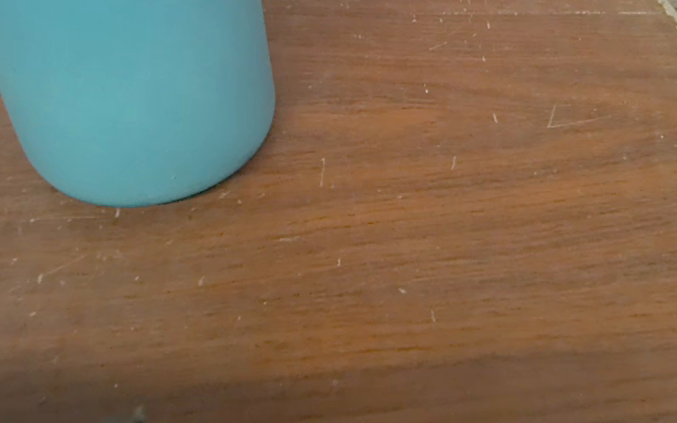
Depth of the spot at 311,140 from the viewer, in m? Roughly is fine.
around 0.26 m
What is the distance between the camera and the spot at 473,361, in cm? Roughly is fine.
around 20 cm
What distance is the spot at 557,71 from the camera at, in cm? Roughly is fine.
around 29 cm
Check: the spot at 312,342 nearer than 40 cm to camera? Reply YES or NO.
YES
